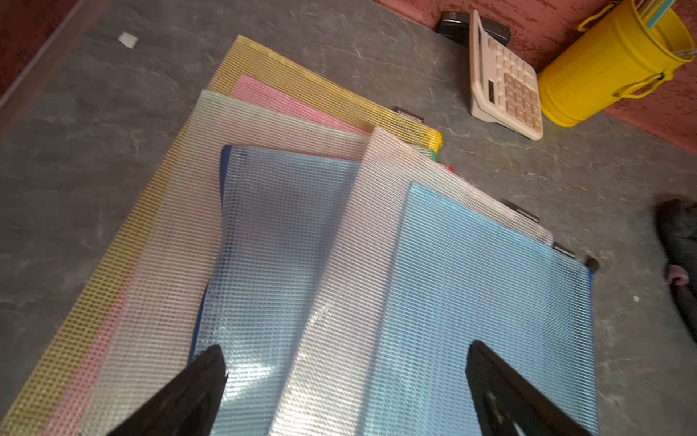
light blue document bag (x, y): (471, 302)
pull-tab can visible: nope
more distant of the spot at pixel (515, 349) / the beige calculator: the beige calculator
